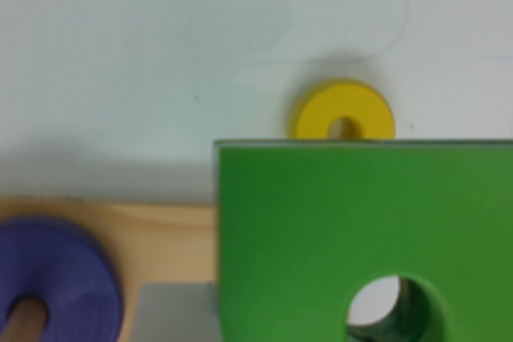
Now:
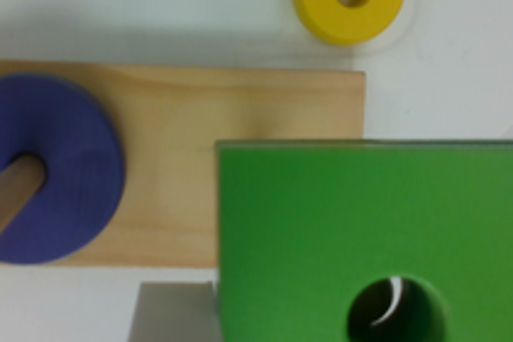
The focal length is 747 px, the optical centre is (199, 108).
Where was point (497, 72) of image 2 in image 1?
hidden
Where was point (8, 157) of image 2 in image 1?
[11, 301]
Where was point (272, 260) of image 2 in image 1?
moved
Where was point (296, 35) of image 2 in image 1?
hidden
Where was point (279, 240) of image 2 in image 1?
moved
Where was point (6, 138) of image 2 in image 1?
[10, 282]
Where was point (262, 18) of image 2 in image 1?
hidden
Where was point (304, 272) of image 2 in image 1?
moved
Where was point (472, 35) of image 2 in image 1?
hidden
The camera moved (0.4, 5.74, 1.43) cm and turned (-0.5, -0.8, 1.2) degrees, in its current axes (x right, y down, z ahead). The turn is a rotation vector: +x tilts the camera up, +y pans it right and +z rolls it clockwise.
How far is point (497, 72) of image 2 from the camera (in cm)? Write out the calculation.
Match in image 1: hidden, so can't triangulate
Depth ≈ 33.8 cm
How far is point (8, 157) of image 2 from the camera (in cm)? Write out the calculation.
Match in image 1: (11, 301)
Lens distortion: small
With the camera's turn undone = (11, 301) rotated by (0.5, 0.8, -1.2) degrees = (26, 297)
Disparity in y = 297 − 157 = 140 px
Pixels from centre = 297 − 108 = 189 px
Depth = (focal length × move down − pixels from centre × move ahead) ÷ disparity = (747 × 5.74 − 189 × 1.43) ÷ 140 = (4287.78 − 270.27) ÷ 140 = 4017.51 ÷ 140 = 28.7 cm
